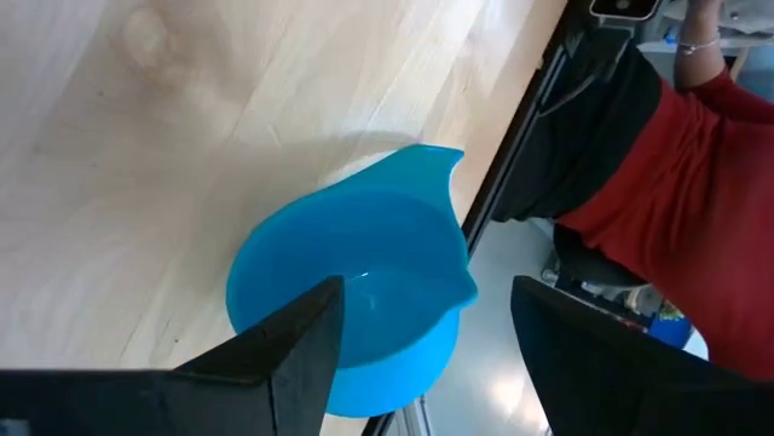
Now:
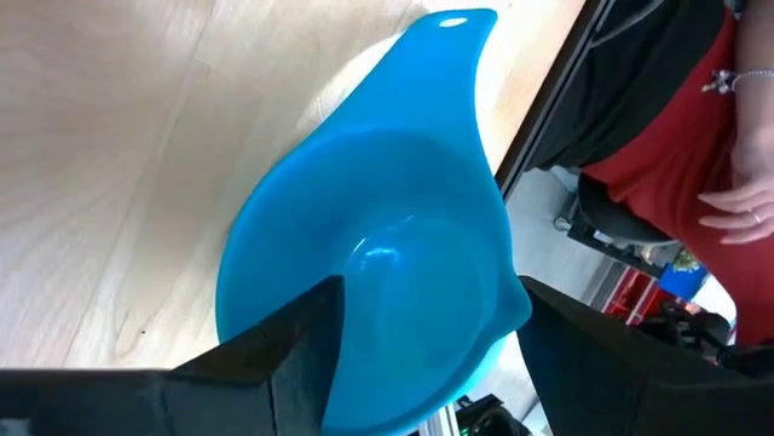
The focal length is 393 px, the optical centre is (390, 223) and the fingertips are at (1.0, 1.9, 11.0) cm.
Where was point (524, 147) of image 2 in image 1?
[488, 197]
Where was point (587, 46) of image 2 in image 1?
[535, 116]
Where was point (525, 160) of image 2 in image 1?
[491, 207]
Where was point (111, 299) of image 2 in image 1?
[157, 313]
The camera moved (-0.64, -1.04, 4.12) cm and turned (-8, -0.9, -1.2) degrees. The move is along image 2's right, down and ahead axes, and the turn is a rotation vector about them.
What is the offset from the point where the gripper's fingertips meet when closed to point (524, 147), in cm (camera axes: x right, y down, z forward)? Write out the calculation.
Same point in image 1: (488, 197)
Lens distortion: small
Without the rotation = (488, 197) rotated by (8, 0.9, 1.2) degrees = (498, 143)
Shift in x = 498 - 524 = -26 px
Pixels from centre = 498 - 390 = 108 px
Depth = (focal length * move right - pixels from centre * move ahead) / shift = (393 * (-0.64) - 108 * 4.12) / (-26) = (-251.52 - 444.96) / (-26) = -696.48 / (-26) = 26.8 cm
Right of the camera = (x - centre x) * depth / focal length = (524 - 390) * 26.8 / 393 = 9.1 cm
Down from the camera = (y - centre y) * depth / focal length = (147 - 223) * 26.8 / 393 = -5.2 cm
From the fingertips = (right, down, depth) - fingertips = (9.1, -5.2, 26.8) - (1.0, 1.9, 11.0) = (8.1, -7.1, 15.8) cm
Would closing now pinch that exact spot? no
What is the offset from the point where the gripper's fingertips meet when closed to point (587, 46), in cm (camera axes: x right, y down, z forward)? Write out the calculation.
Same point in image 1: (535, 116)
Lens distortion: small
Without the rotation = (535, 116) rotated by (8, 0.9, 1.2) degrees = (552, 57)
Shift in x = 552 - 587 = -35 px
Pixels from centre = 552 - 390 = 162 px
Depth = (focal length * move right - pixels from centre * move ahead) / shift = (393 * (-0.64) - 162 * 4.12) / (-35) = (-251.52 - 667.44) / (-35) = -918.96 / (-35) = 26.3 cm
Right of the camera = (x - centre x) * depth / focal length = (587 - 390) * 26.3 / 393 = 13.2 cm
Down from the camera = (y - centre y) * depth / focal length = (46 - 223) * 26.3 / 393 = -11.8 cm
From the fingertips = (right, down, depth) - fingertips = (13.2, -11.8, 26.3) - (1.0, 1.9, 11.0) = (12.2, -13.7, 15.3) cm
Would closing now pinch that exact spot? no
